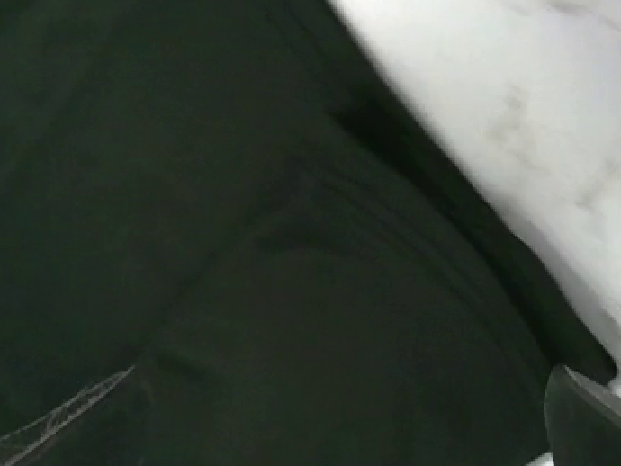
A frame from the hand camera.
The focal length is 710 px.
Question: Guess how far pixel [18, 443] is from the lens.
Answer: About 10.3 centimetres.

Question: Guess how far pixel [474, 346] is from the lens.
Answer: About 22.2 centimetres.

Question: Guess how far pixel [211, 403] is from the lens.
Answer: About 29.0 centimetres.

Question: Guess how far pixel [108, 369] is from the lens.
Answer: About 32.5 centimetres.

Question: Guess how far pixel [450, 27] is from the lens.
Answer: About 21.9 centimetres.

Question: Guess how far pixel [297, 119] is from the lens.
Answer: About 25.1 centimetres.

